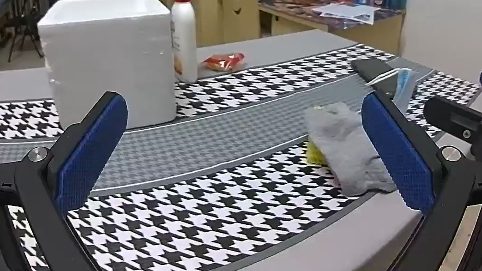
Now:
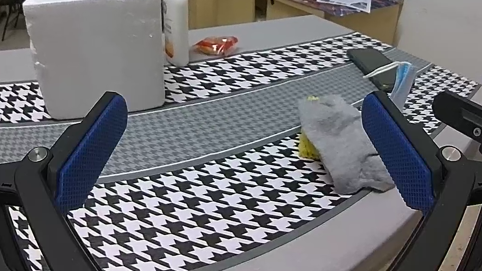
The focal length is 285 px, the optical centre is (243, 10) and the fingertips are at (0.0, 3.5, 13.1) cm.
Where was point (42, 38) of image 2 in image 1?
[56, 56]
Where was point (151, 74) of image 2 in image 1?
[162, 90]
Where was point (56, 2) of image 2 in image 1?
[70, 22]
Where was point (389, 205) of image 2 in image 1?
[394, 206]
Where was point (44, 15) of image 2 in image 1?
[59, 35]
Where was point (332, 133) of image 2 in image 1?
[338, 138]
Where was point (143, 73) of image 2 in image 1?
[154, 88]
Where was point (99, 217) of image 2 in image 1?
[116, 225]
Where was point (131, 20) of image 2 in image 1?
[142, 38]
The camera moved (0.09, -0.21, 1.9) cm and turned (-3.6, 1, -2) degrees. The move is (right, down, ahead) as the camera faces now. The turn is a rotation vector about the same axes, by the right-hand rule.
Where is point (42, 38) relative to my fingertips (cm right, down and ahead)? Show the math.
Same point in image 1: (56, 56)
Lens distortion: too large to triangulate
Depth ≈ 26.8 cm
Right of the camera ≈ -23.3 cm
Down from the camera ≈ 3.2 cm
Offset = (right, down, depth) − fingertips = (-23.3, 3.2, 26.8) − (0.0, 3.5, 13.1) = (-23.3, -0.3, 13.7) cm
Between the fingers? no
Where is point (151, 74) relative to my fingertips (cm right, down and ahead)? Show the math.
Same point in image 1: (162, 90)
Lens distortion: small
Corrected for the turn = (162, 90) rotated by (3.6, -1, 2) degrees = (155, 68)
Shift in y = 68 − 74 = -6 px, too small to triangulate
Depth ≈ 34.6 cm
Right of the camera ≈ -11.9 cm
Down from the camera ≈ 8.2 cm
Offset = (right, down, depth) − fingertips = (-11.9, 8.2, 34.6) − (0.0, 3.5, 13.1) = (-11.9, 4.7, 21.5) cm
Between the fingers? no
